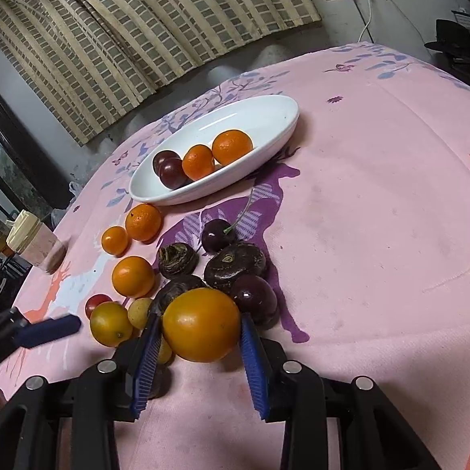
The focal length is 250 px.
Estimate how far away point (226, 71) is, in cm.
88.5
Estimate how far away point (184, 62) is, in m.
0.793
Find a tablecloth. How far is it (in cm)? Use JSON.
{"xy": [380, 233], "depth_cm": 12.7}
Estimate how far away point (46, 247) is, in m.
0.400
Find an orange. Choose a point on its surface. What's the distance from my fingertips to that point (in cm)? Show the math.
Where the fingertips would meet: pixel (202, 326), depth ≈ 12.9 cm
Orange: pixel (201, 324), depth ≈ 10.5 cm
Ahead = object depth - fingertip depth = 10.5 - 12.9 = -2.4 cm
Right of the fingertips ≈ -0.1 cm
Down from the fingertips ≈ -0.8 cm
Straight-line distance = √(ahead² + right² + down²) = √((-2.4)² + (-0.1)² + (-0.8)²) = 2.5 cm
